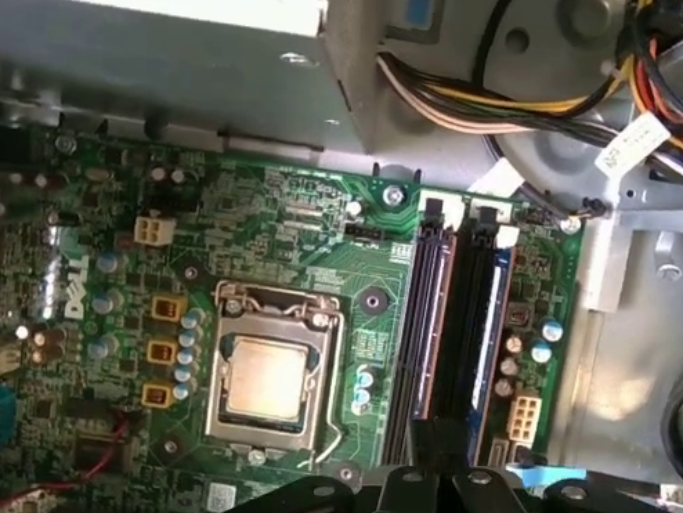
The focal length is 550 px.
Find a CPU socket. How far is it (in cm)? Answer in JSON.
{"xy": [277, 343], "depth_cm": 22.0}
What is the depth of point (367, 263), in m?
0.222
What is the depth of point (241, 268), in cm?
22.2
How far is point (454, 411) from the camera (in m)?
0.218
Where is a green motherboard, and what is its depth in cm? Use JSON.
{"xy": [203, 304], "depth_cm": 22.3}
